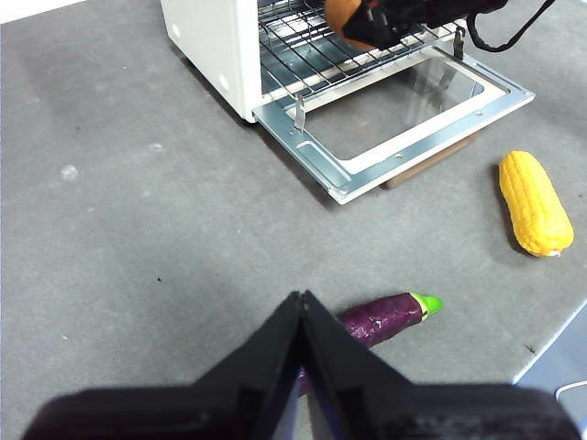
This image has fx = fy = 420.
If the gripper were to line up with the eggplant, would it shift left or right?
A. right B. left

A. right

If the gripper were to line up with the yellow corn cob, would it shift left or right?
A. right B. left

A. right

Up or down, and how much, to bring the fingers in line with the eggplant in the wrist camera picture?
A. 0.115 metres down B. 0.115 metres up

A. 0.115 metres down

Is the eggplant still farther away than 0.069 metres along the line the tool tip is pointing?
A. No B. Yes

B. Yes

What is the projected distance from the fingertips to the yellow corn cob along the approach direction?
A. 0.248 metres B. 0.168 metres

A. 0.248 metres

